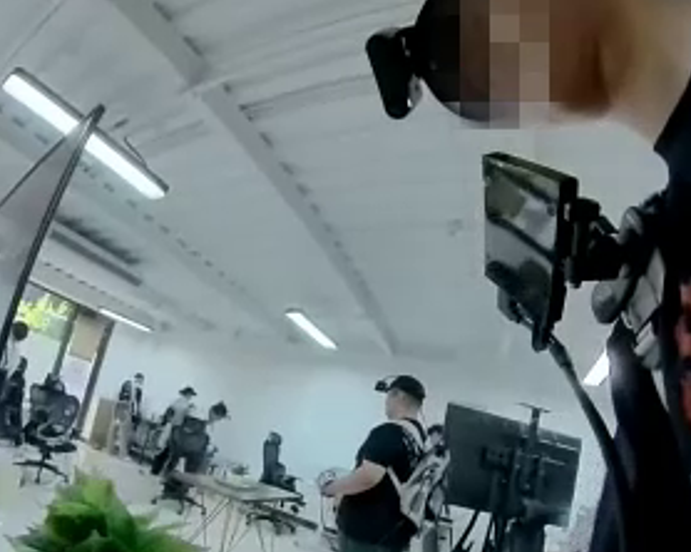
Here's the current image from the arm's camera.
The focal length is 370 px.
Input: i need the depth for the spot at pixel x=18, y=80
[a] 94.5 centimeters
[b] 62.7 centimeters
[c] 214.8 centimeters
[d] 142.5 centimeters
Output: d
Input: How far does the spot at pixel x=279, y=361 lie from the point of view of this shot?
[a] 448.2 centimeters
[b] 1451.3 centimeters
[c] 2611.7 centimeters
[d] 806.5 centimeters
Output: a
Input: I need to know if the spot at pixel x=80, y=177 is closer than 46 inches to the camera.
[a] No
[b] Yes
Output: a
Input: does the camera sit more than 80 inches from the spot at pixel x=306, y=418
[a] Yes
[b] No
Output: a
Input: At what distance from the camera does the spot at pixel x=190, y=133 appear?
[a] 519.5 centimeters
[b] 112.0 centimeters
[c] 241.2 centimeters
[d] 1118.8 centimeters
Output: c
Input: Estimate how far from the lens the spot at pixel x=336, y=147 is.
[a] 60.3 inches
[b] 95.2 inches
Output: b
